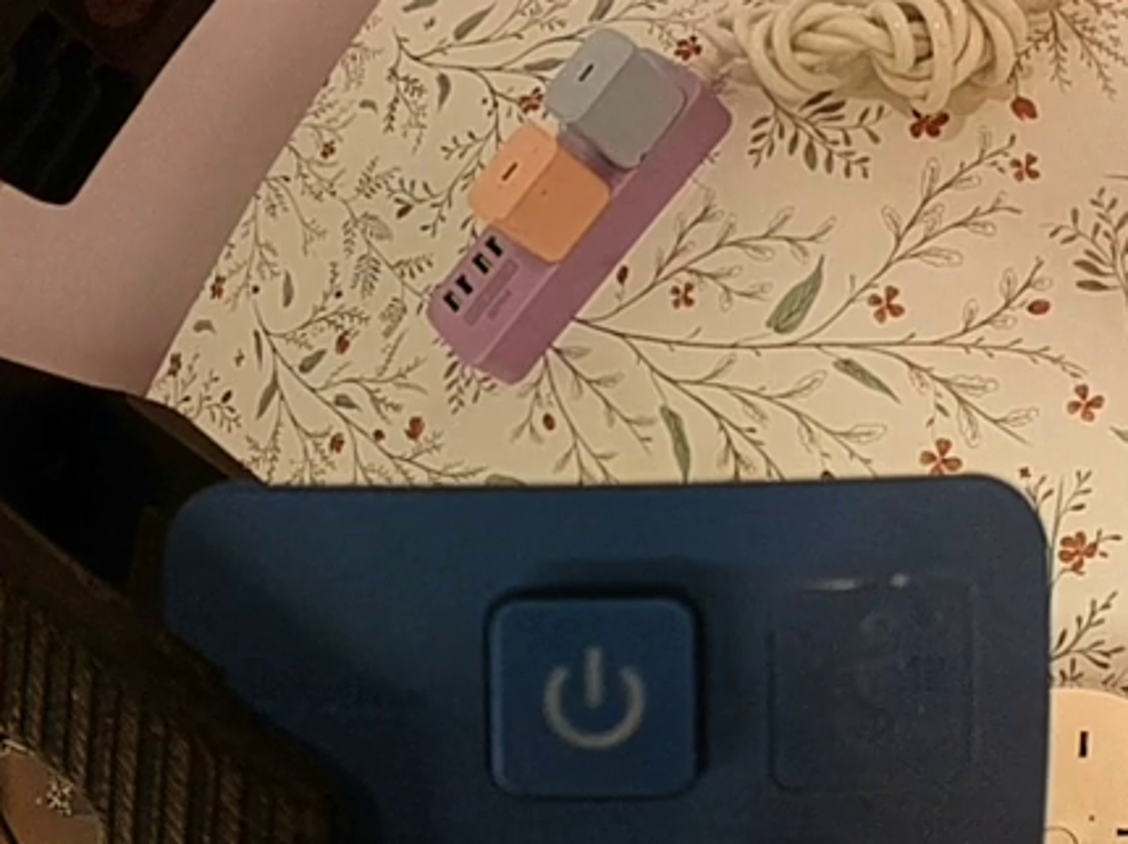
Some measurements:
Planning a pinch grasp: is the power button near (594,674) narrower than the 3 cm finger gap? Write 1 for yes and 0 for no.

1

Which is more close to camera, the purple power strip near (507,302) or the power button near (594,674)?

The power button is in front.

